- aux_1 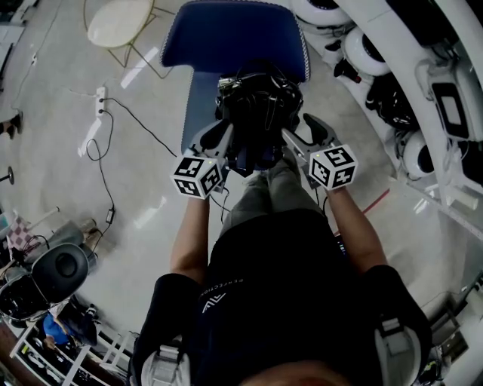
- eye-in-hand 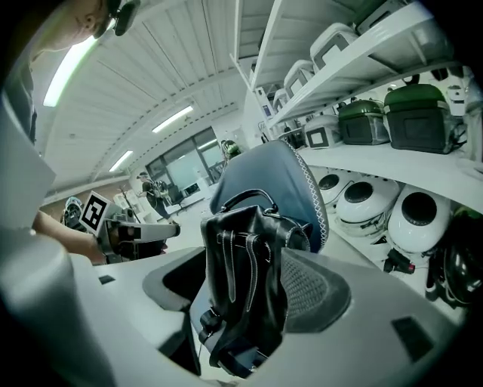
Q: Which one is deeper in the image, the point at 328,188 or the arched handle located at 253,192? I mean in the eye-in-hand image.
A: The farther one is the point at 328,188.
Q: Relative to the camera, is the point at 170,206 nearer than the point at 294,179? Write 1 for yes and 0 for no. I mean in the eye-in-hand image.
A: 0
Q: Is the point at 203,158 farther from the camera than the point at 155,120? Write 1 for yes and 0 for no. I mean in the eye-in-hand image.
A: 1
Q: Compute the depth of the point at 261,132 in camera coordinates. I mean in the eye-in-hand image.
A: It's about 378 cm away.
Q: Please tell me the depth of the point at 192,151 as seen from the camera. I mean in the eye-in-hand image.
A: I'd estimate 407 cm.
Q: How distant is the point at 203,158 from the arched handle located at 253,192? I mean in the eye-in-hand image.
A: About 437 cm.
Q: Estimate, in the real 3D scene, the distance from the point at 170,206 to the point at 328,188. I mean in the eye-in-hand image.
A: roughly 482 cm
